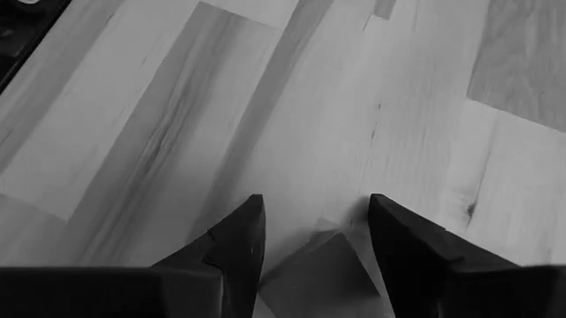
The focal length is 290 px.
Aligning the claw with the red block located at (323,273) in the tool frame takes 0.0 inches to the right and 0.4 inches down.
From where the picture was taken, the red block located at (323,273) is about 3.7 inches away.
